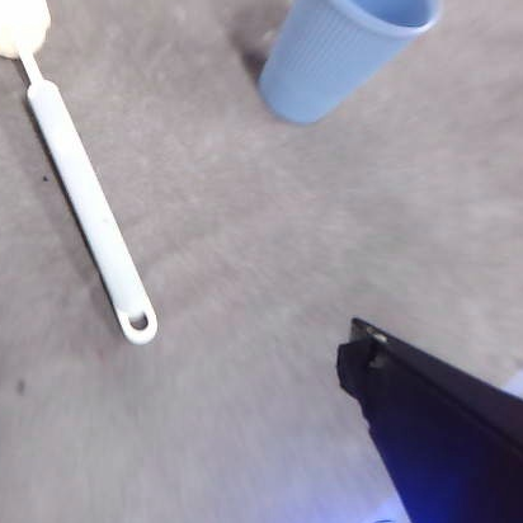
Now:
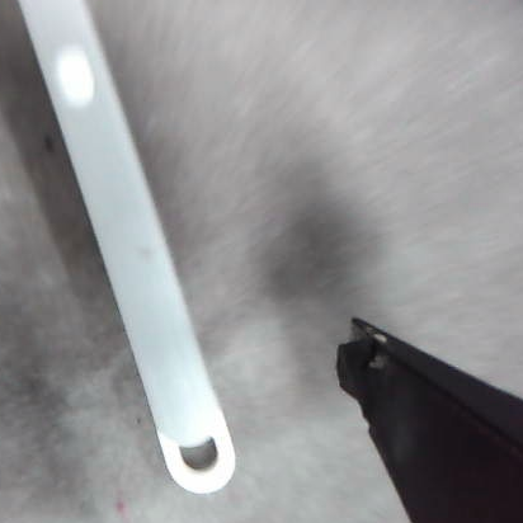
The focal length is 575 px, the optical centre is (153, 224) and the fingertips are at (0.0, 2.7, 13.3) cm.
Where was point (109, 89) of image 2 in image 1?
[81, 149]
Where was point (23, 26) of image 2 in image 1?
[31, 120]
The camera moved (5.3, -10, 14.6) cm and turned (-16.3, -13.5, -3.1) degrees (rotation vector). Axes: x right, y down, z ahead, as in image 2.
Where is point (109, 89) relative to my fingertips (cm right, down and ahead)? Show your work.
Match in image 1: (81, 149)
Lens distortion: small
Without the rotation = (81, 149) rotated by (16.3, 13.5, 3.1) degrees = (227, -30)
Disparity in y = -30 - 89 = -119 px
Pixels from centre = -30 - 224 = -254 px
Depth = (focal length * move down - pixels from centre * move ahead) / disparity = (575 * (-10) - (-254) * 14.6) / (-119) = (-5750 - (-3708.4)) / (-119) = -2041.6 / (-119) = 17.2 cm
Right of the camera = (x - centre x) * depth / focal length = (109 - 153) * 17.2 / 575 = -1.3 cm
Down from the camera = (y - centre y) * depth / focal length = (89 - 224) * 17.2 / 575 = -4.0 cm
From the fingertips = (right, down, depth) - fingertips = (-1.3, -4.0, 17.2) - (0.0, 2.7, 13.3) = (-1.3, -6.7, 3.9) cm
Between the fingers? no
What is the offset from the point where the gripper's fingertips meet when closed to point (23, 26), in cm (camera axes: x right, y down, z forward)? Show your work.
Match in image 1: (31, 120)
Lens distortion: small
Without the rotation = (31, 120) rotated by (16.3, 13.5, 3.1) degrees = (175, -63)
Disparity in x = 175 - 23 = 152 px
Pixels from centre = 175 - 153 = 22 px
Depth = (focal length * move right - pixels from centre * move ahead) / disparity = (575 * 5.3 - 22 * 14.6) / 152 = (3047.5 - 321.2) / 152 = 2726.3 / 152 = 17.9 cm
Right of the camera = (x - centre x) * depth / focal length = (23 - 153) * 17.9 / 575 = -4.0 cm
Down from the camera = (y - centre y) * depth / focal length = (26 - 224) * 17.9 / 575 = -6.2 cm
From the fingertips = (right, down, depth) - fingertips = (-4.0, -6.2, 17.9) - (0.0, 2.7, 13.3) = (-4.0, -8.9, 4.6) cm
Between the fingers? no
